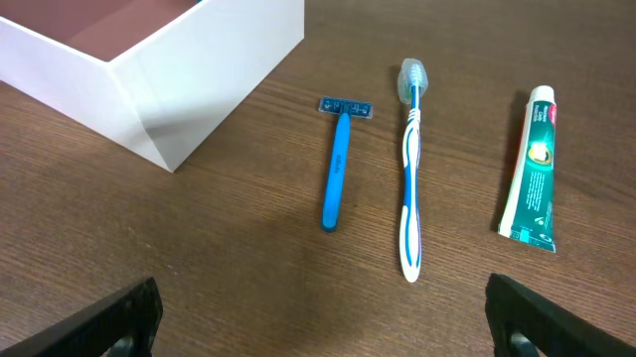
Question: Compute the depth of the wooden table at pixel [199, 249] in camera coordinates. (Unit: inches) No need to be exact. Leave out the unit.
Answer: 8

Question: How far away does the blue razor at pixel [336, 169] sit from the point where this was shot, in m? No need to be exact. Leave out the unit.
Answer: 0.22

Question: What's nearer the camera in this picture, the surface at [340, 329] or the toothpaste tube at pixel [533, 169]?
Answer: surface at [340, 329]

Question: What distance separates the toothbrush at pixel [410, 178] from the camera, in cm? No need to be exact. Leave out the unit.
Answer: 22

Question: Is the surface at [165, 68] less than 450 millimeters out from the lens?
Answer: yes

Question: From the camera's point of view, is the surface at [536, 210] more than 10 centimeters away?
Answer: yes

